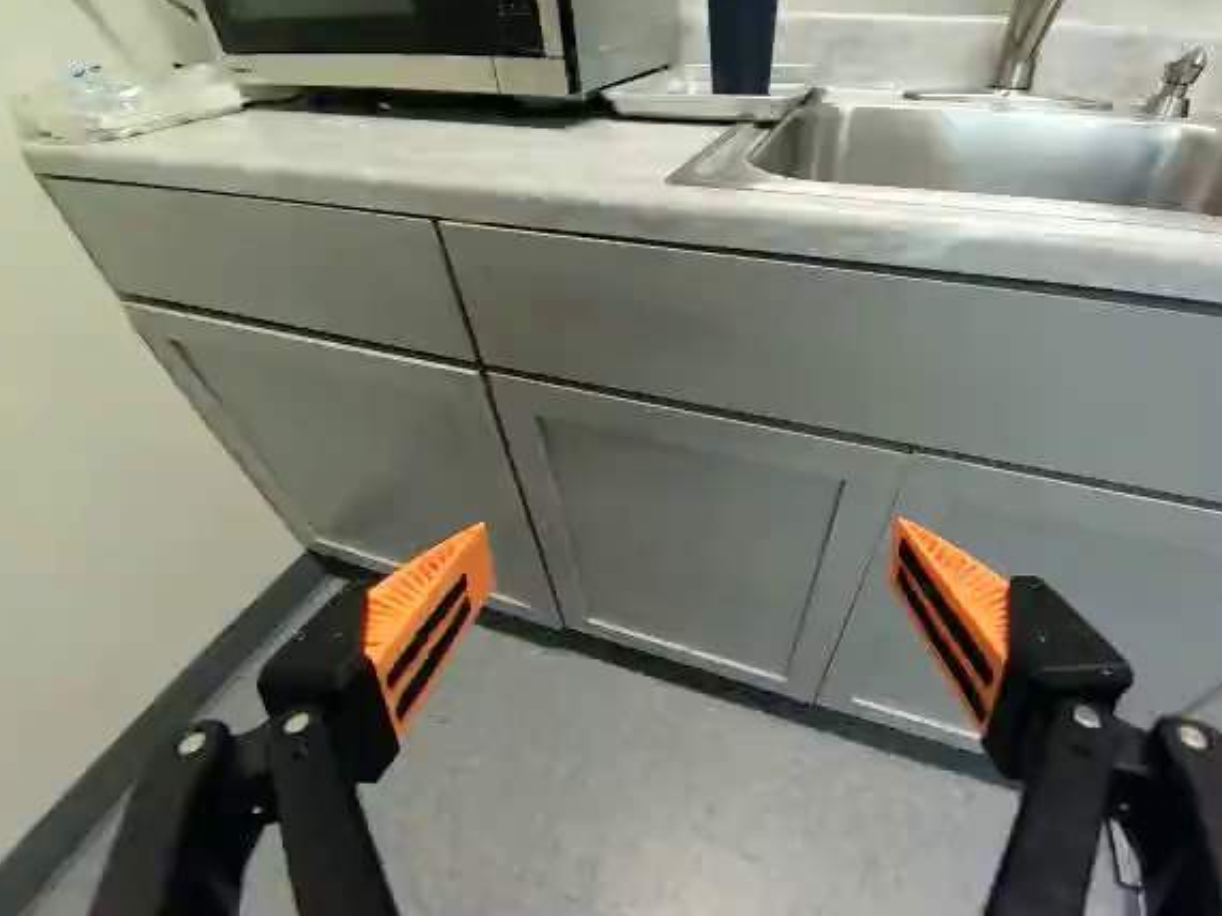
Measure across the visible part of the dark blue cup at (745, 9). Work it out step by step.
Physical size: about 7.4 cm
Edge pixels: (709, 9), (775, 9)
Size in the image = 775 - 709 = 66 px
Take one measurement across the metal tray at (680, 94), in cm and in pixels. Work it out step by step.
Physical size: about 24.0 cm
Edge pixels: (604, 94), (805, 94)
Size in the image = 805 - 604 = 201 px
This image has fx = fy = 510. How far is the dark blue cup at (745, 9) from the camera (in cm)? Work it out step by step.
Distance = focal length * physical size / size in the image = 510 * 7.4 / 66 = 57.2 cm
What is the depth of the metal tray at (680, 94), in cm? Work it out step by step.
Distance = focal length * physical size / size in the image = 510 * 24.0 / 201 = 60.9 cm
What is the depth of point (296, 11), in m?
0.579
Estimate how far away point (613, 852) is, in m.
0.717
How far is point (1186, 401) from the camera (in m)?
0.358
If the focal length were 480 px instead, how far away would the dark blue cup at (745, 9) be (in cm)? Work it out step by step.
Distance = focal length * physical size / size in the image = 480 * 7.4 / 66 = 53.8 cm
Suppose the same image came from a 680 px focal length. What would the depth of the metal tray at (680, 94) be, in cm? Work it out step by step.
Distance = focal length * physical size / size in the image = 680 * 24.0 / 201 = 81.2 cm
